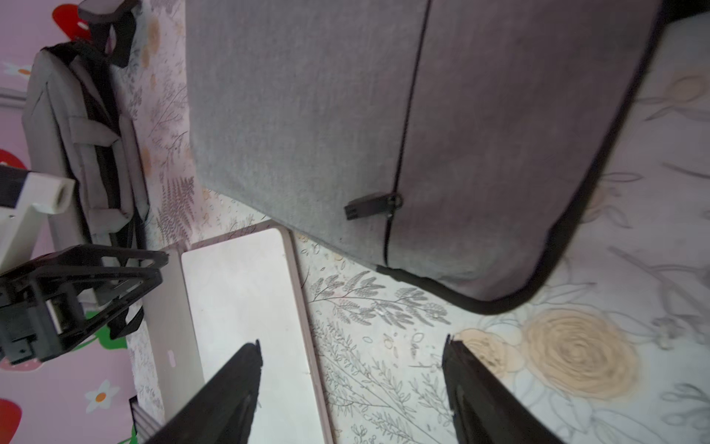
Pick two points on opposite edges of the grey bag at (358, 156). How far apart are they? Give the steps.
Real span ≈ 27.9 cm
Opposite edges: (193, 156), (607, 156)
Span in pixels = 607 - 193 = 414 px
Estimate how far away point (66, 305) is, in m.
0.184
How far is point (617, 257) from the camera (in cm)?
10.1
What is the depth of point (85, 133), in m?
0.389
